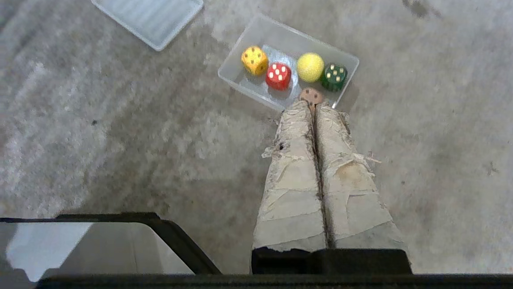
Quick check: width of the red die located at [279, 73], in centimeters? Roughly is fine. I'd say 5 centimeters.
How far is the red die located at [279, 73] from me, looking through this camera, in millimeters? I'd estimate 641 millimeters.
